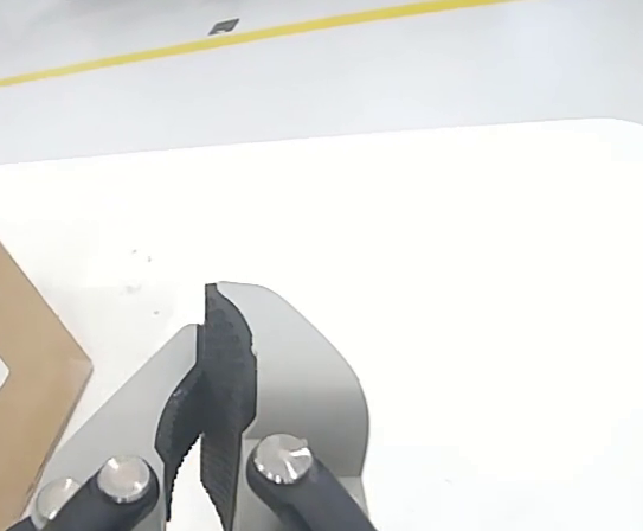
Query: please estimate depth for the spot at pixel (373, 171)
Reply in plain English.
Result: 47.2 cm, roughly.
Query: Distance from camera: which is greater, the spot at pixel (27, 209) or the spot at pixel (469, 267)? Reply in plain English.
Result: The spot at pixel (27, 209) is deeper.
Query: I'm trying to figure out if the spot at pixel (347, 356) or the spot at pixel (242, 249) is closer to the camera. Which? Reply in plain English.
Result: The nearer one is the spot at pixel (347, 356).
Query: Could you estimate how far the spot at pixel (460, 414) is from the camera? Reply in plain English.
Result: I'd estimate 30.7 cm.
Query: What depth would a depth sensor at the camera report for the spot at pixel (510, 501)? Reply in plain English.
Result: The spot at pixel (510, 501) sits about 27.0 cm away.
